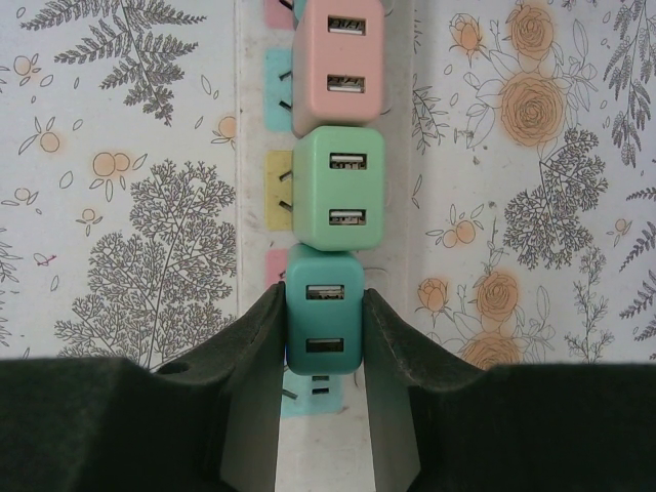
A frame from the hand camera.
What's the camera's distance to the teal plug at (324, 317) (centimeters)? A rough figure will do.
approximately 13 cm

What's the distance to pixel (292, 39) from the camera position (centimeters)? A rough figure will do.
approximately 17 cm

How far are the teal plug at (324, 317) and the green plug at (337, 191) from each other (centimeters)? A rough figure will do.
approximately 4 cm

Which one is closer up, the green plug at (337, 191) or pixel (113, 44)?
the green plug at (337, 191)

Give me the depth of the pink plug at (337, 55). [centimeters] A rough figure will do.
approximately 13 cm

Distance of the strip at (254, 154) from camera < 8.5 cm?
nope

